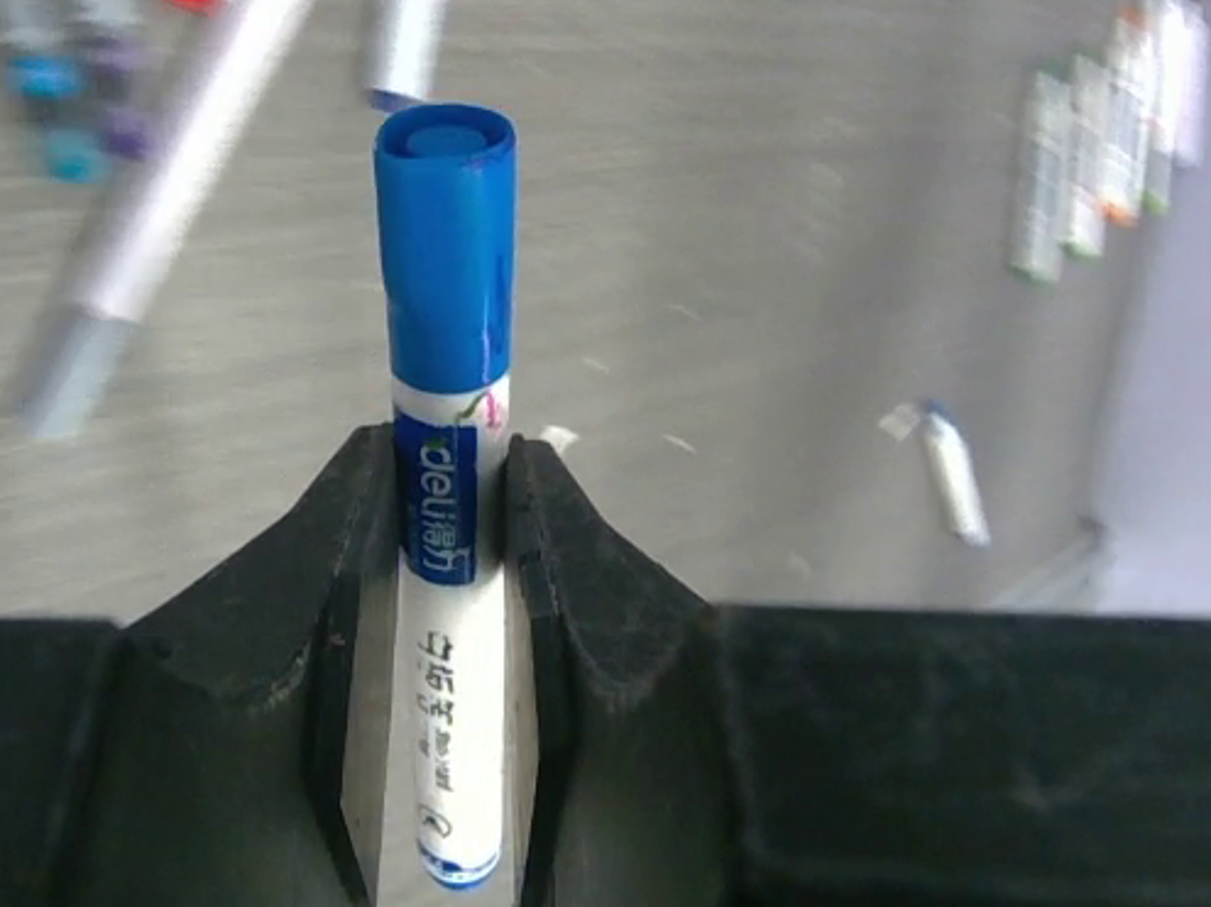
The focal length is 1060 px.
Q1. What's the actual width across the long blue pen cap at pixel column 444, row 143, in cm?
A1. 1.5 cm.

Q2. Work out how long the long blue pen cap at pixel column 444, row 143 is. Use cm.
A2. 3.3 cm.

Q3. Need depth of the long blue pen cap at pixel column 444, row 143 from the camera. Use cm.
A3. 11.1 cm.

